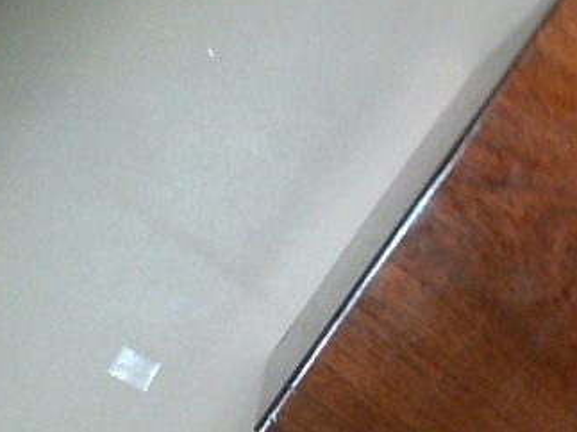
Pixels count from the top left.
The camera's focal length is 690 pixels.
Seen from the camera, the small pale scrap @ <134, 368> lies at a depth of 20 inches.
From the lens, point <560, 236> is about 12 inches away.
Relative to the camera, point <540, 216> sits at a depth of 12 inches.
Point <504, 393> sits 12 inches from the camera.
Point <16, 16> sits 20 inches from the camera.
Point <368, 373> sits 12 inches from the camera.
